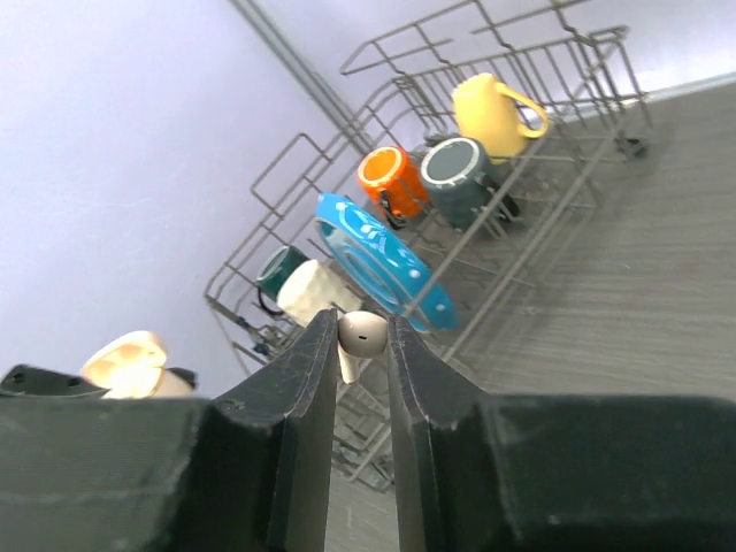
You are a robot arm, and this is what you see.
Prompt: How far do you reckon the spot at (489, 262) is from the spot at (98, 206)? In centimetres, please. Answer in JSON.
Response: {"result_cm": 56.6}

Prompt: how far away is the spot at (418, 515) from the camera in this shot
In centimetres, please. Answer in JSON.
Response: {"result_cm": 6.3}

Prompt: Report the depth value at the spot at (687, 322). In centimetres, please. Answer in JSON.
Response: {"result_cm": 38.4}

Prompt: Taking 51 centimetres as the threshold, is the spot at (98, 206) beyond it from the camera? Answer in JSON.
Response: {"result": true}

